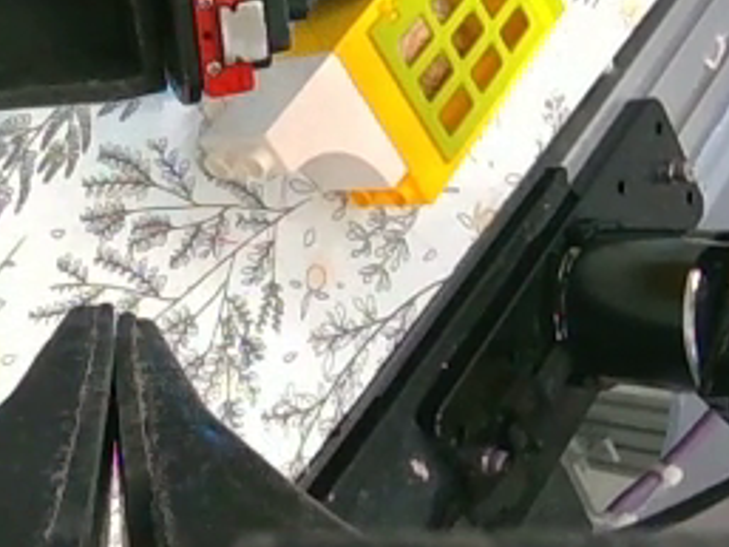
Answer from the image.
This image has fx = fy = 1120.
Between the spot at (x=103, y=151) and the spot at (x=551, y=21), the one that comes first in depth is the spot at (x=103, y=151).
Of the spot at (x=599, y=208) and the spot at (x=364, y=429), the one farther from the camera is the spot at (x=599, y=208).
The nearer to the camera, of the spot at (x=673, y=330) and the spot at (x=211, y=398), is the spot at (x=211, y=398).
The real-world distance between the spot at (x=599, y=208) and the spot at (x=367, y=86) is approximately 17.7cm.
